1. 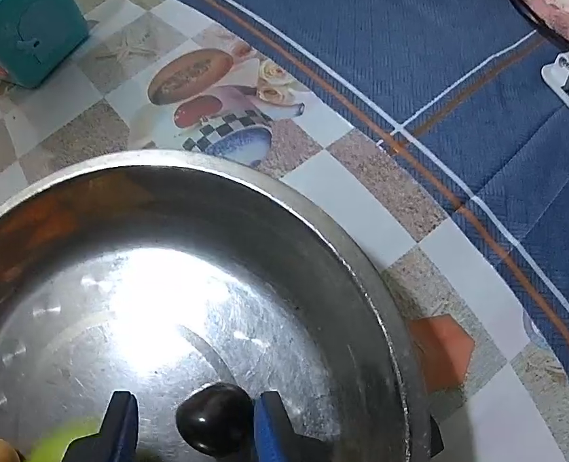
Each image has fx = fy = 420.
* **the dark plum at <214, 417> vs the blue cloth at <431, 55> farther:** blue cloth
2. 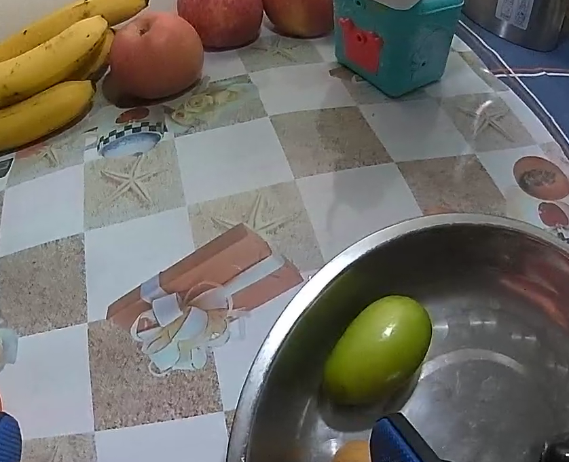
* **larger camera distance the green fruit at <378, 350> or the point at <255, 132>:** point at <255, 132>
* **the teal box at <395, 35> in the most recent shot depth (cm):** 25.6
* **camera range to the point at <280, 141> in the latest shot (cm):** 27.2
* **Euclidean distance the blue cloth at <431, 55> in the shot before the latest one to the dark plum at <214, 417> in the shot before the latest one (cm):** 22.0
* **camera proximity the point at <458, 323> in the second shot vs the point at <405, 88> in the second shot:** point at <458, 323> in the second shot
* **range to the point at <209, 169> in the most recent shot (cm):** 26.0
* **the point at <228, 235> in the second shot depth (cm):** 23.3
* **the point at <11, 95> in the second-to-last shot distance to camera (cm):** 25.5
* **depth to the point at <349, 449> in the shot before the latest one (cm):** 13.1
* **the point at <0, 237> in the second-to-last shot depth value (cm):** 16.4
